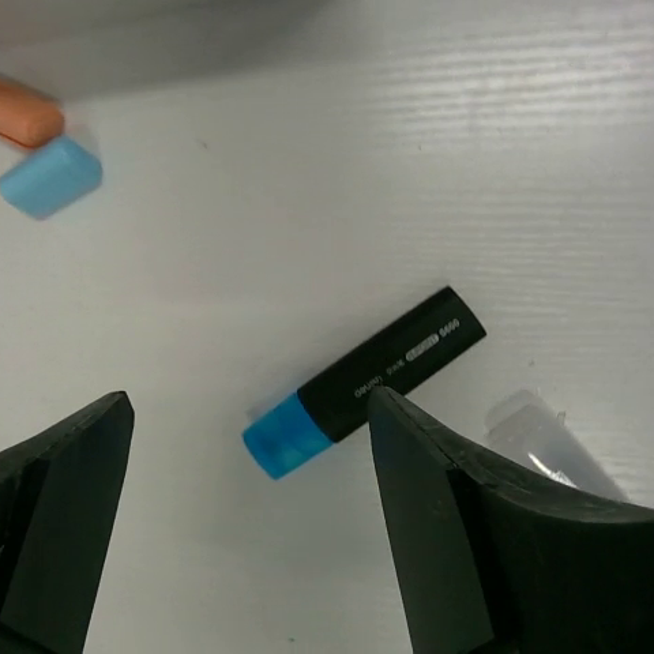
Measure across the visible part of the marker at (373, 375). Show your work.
True span: about 10.3 cm
Opposite edges: (255, 460), (469, 308)
Apparent span = sqrt((469 - 255)^2 + (460 - 308)^2) = 262 px
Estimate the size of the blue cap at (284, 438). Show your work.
True span: about 2.4 cm
Opposite edges: (266, 414), (303, 462)
Apparent span = sqrt((303 - 266)^2 + (462 - 414)^2) = 61 px
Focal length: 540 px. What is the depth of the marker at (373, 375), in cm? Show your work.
Distance = focal length * true span / apparent span = 540 * 10.3 / 262 = 21.2 cm
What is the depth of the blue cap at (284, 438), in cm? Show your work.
Distance = focal length * true span / apparent span = 540 * 2.4 / 61 = 21.2 cm
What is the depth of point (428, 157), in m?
0.200
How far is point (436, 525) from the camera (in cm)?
9.2
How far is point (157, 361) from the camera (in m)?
0.246
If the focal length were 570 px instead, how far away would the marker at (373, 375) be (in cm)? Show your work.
Distance = focal length * true span / apparent span = 570 * 10.3 / 262 = 22.4 cm
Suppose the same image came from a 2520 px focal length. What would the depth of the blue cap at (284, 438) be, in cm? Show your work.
Distance = focal length * true span / apparent span = 2520 * 2.4 / 61 = 99.1 cm
